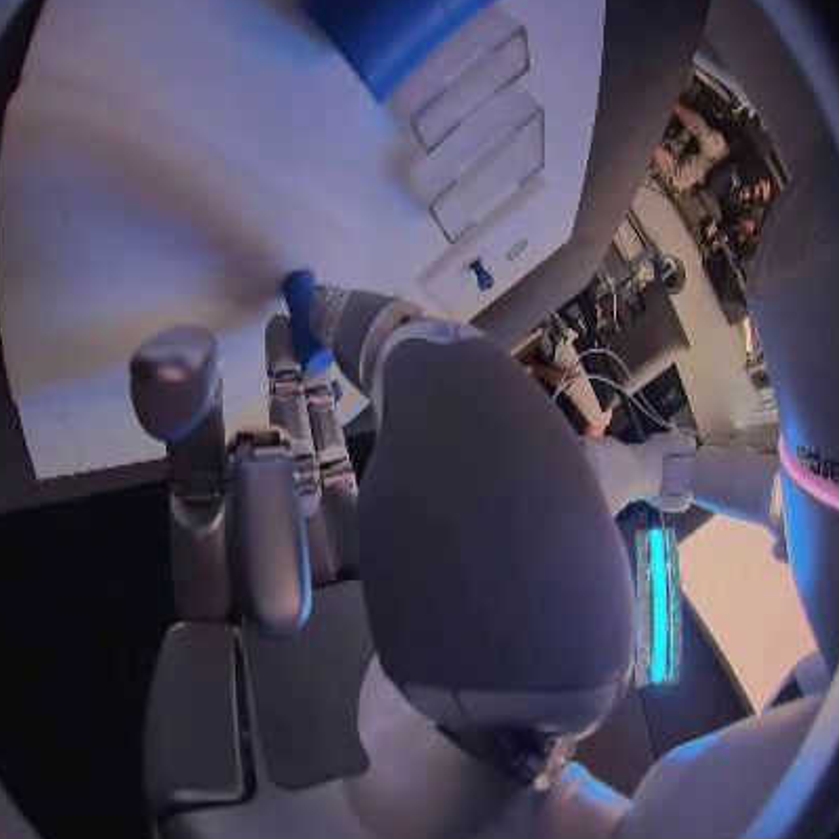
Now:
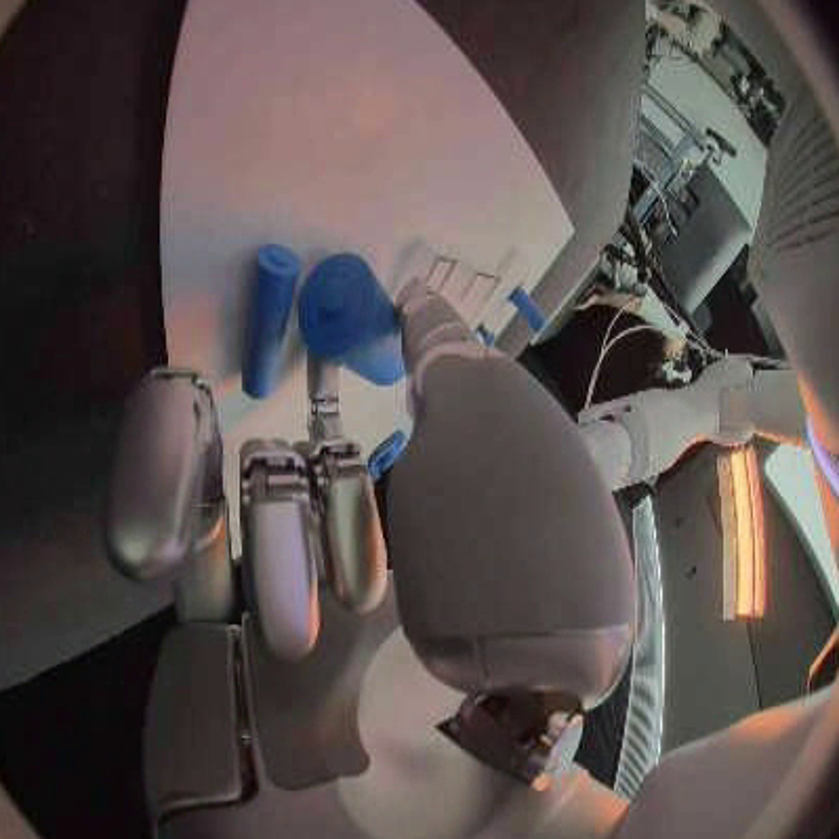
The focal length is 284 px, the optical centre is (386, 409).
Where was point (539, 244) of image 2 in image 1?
[550, 213]
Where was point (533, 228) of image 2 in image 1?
[559, 176]
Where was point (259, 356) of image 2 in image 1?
moved
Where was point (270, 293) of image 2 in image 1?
moved
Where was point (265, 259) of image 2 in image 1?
moved
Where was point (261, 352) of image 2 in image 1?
moved
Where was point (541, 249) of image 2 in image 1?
[548, 224]
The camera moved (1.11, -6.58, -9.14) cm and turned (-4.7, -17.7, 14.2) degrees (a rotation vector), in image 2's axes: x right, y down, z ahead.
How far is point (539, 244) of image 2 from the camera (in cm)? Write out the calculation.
In image 1: (550, 213)
Lens distortion: too large to triangulate
Estimated depth ≈ 23.6 cm
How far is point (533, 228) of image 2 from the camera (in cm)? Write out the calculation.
In image 1: (559, 176)
Lens distortion: too large to triangulate
Estimated depth ≈ 20.1 cm
